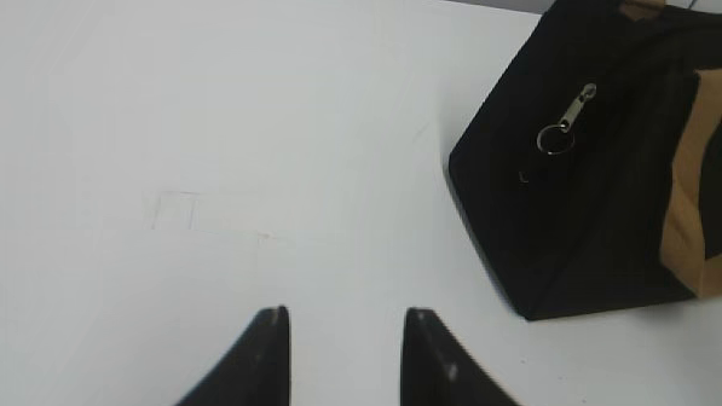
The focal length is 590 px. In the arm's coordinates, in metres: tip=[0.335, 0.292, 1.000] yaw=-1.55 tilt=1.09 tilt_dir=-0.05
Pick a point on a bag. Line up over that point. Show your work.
Bag: pixel (589, 212)
Going straight down, the gripper lands: below the picture
Gap right in the picture ≈ 0.174 m
Gap up in the picture ≈ 0.180 m
Picture right, in the arm's axes = (cos(yaw), sin(yaw)) = (cos(-1.55), sin(-1.55)) = (0.021, -1.000)
Picture up, in the arm's axes = (-sin(yaw), cos(yaw)) = (1.000, 0.021)
Move = gap right * picture right + gap up * picture up = 0.174 * (0.021, -1.000) + 0.180 * (1.000, 0.021) = (0.184, -0.170) m
New position = tip + move = (0.335, 0.292) + (0.184, -0.170) = (0.519, 0.122) m
Length of the move = sqrt(0.184^2 + (-0.170)^2) = 0.251 m
Lined up to begin with (within 0.02 m)? 0.251 >= 0.02, so no
